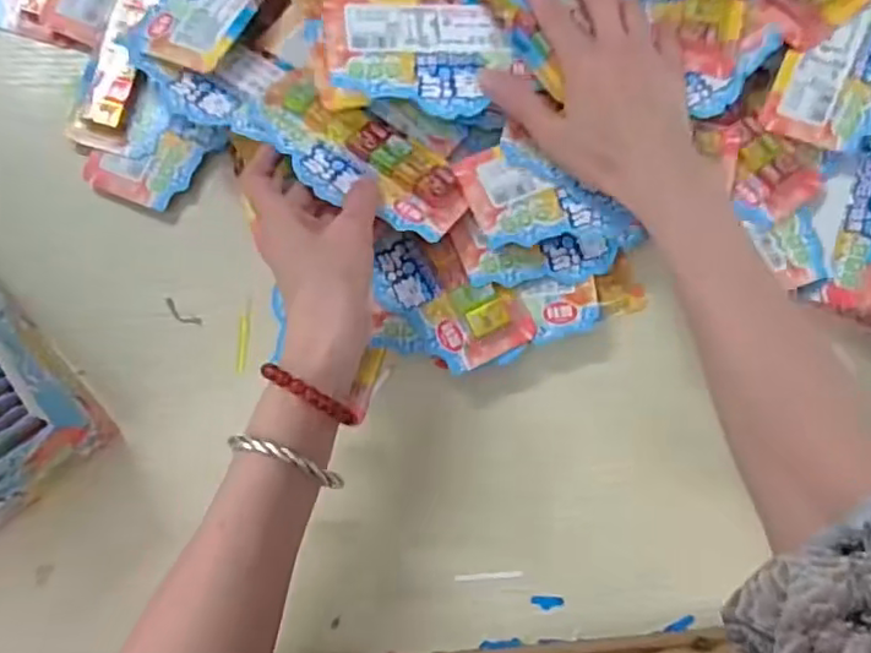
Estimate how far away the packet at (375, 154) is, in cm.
43.1
